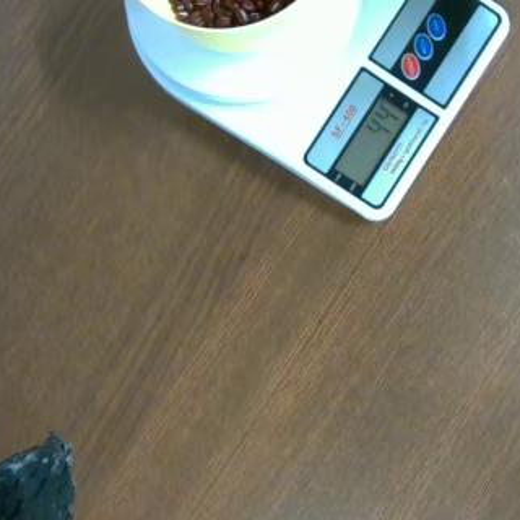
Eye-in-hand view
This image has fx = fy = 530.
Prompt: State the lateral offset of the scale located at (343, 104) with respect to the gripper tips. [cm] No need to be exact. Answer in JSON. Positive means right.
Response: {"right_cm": 1}

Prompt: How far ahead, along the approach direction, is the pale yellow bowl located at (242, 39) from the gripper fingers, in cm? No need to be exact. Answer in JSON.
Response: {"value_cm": 23}

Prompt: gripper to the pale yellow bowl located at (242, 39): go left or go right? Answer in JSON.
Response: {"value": "left"}

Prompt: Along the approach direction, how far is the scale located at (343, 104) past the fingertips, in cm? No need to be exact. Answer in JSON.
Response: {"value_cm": 26}

